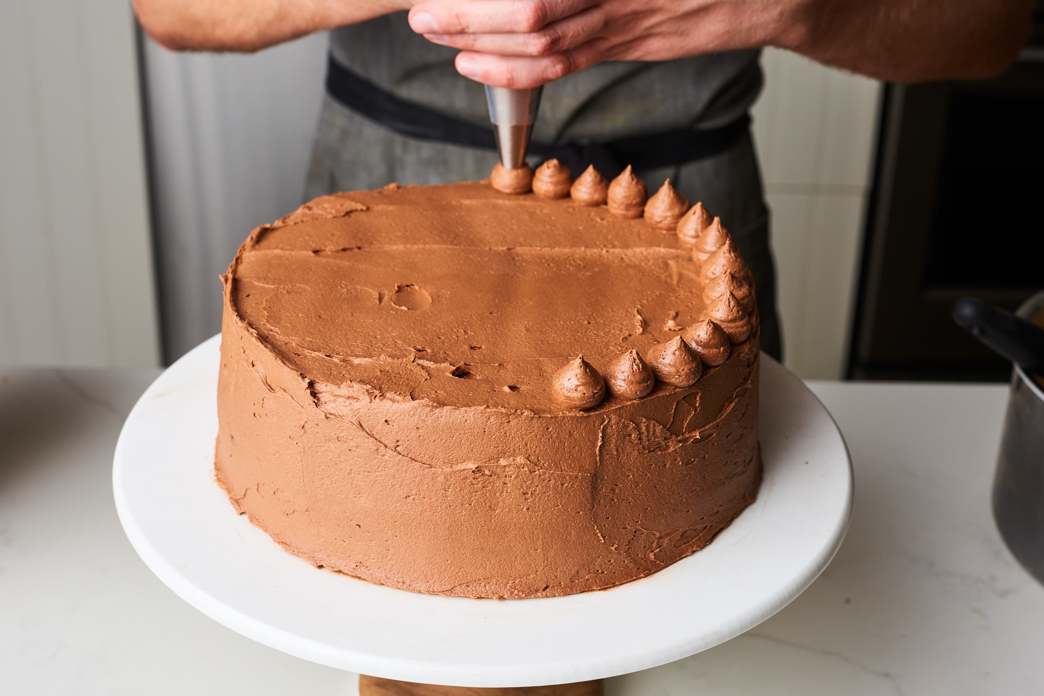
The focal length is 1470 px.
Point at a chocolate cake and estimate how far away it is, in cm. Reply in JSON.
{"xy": [491, 382], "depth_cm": 59.8}
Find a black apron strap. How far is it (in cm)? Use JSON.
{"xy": [564, 152], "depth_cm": 88.3}
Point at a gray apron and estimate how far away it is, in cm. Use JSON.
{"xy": [556, 121], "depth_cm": 88.8}
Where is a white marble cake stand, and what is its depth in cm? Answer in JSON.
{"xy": [452, 623], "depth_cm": 58.5}
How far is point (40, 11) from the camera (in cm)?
121.0
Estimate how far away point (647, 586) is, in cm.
61.0
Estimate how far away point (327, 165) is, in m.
0.951
